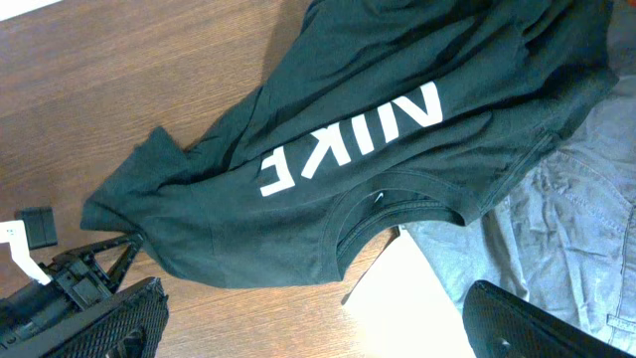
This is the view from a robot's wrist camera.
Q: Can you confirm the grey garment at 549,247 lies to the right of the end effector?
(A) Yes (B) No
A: (A)
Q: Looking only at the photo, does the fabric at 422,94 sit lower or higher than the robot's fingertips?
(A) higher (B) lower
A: (A)
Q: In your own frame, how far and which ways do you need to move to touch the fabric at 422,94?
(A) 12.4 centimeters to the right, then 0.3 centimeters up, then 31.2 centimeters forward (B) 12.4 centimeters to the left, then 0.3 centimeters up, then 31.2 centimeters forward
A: (A)
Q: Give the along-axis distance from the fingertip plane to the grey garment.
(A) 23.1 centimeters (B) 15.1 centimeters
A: (A)
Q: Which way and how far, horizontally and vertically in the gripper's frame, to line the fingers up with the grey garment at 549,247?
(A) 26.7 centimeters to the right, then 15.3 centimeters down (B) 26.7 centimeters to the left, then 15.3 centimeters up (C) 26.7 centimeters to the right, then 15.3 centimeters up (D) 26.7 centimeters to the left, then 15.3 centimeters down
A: (A)
